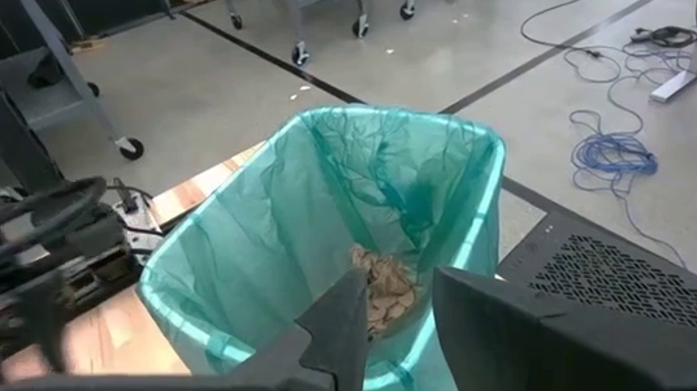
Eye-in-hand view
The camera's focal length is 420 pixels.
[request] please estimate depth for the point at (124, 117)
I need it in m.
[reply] around 2.767 m
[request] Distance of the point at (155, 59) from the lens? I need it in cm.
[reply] around 345.6 cm
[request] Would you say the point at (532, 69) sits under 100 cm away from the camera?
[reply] nope
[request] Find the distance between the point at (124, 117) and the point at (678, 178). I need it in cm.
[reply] around 303.4 cm
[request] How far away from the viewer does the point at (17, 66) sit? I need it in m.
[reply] around 2.646 m
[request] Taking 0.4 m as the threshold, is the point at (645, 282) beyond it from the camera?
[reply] yep
